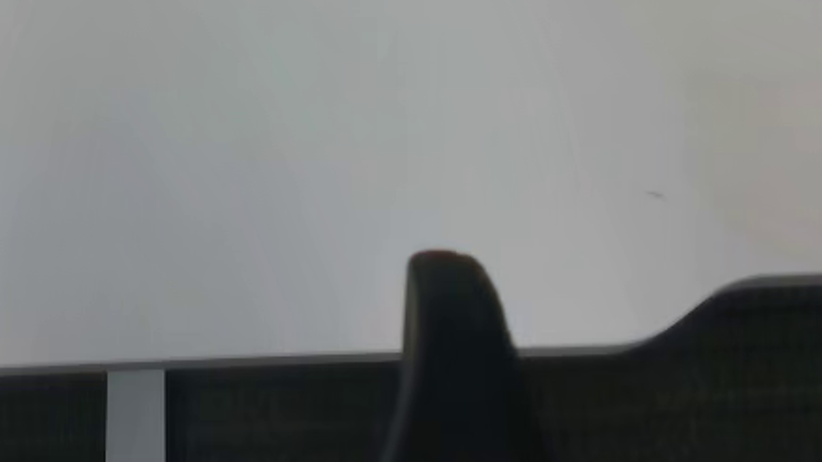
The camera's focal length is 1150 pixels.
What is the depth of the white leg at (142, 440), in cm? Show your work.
Actual size: about 6.5 cm
Opposite edges: (106, 440), (164, 440)
Size in pixels = 164 - 106 = 58 px
Distance = focal length * actual size / size in pixels = 1150 * 6.5 / 58 = 128.9 cm
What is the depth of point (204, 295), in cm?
48.2
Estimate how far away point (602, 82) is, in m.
0.52
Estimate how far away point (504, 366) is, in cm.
10.1
